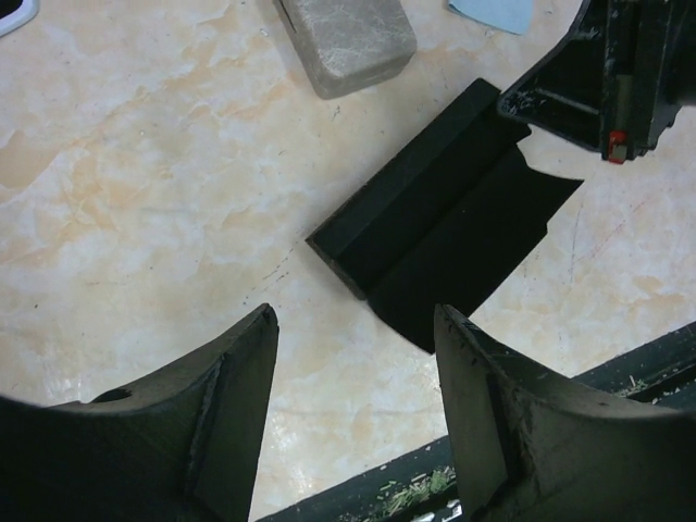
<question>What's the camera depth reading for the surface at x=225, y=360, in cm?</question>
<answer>9.5 centimeters</answer>
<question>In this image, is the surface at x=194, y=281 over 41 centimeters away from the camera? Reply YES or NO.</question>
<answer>NO</answer>
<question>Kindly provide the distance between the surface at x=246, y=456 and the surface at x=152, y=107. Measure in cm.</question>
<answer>22.7 centimeters</answer>
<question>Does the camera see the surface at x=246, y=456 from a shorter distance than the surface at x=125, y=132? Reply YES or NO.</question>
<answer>YES</answer>
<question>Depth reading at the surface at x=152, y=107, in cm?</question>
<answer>25.7 centimeters</answer>
